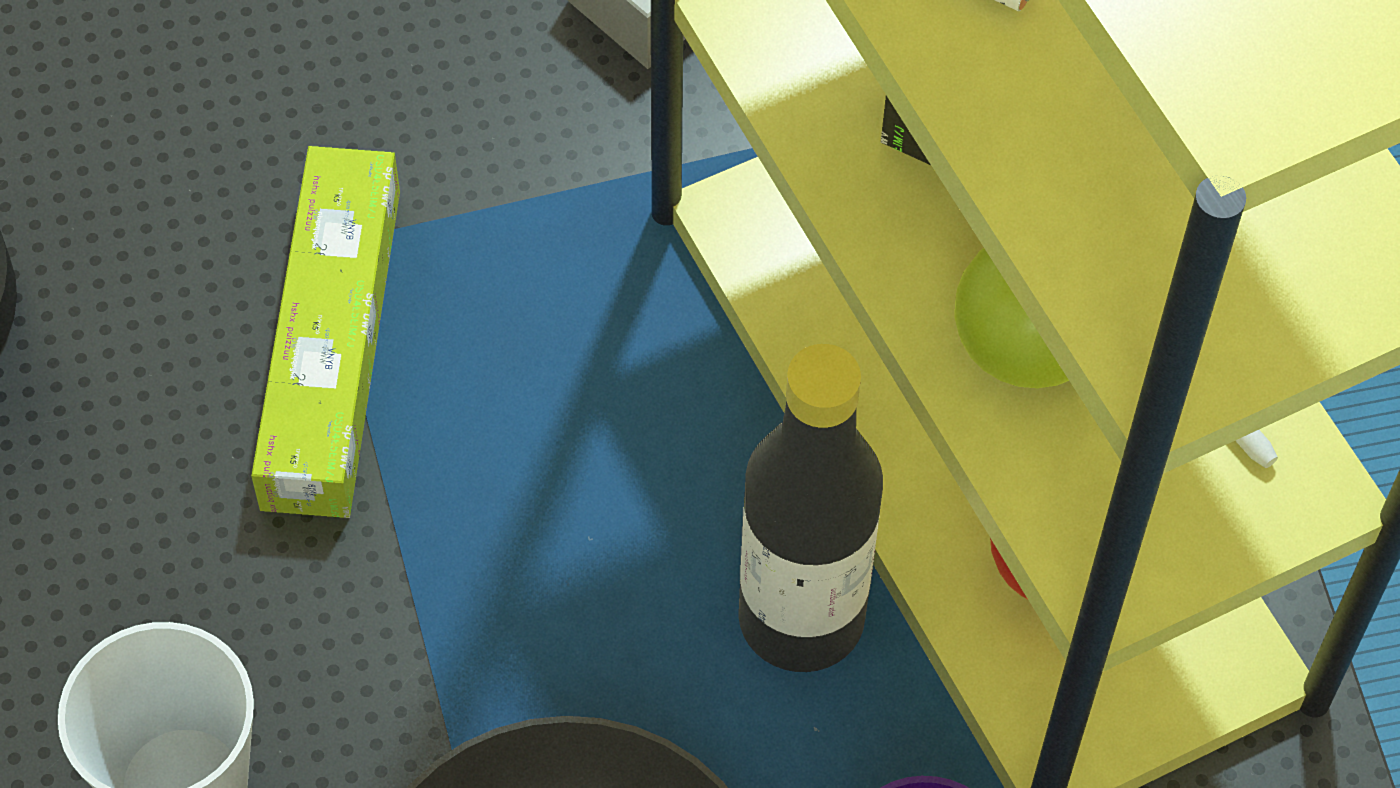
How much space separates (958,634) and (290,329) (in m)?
0.353

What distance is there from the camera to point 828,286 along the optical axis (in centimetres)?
154.6

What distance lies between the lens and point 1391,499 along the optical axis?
127.2 centimetres

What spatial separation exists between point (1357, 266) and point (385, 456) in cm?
54.7

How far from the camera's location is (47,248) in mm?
1573

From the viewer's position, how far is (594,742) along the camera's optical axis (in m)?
1.389

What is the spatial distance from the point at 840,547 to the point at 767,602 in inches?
2.81

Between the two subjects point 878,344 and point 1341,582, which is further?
point 1341,582

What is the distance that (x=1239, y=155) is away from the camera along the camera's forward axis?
95.7cm

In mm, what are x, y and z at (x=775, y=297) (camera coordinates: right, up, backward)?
(37, 48, -1543)

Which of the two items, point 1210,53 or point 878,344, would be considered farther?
point 878,344

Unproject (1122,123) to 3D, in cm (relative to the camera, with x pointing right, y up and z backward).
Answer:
(15.9, 10.2, -117.3)

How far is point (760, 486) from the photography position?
1342 millimetres

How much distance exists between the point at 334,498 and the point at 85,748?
0.587 ft

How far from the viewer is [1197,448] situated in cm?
111.6

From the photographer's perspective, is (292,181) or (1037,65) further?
(292,181)

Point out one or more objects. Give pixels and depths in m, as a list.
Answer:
- bottle (810,520): 1.334 m

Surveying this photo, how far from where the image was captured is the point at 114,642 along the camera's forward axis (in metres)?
1.373
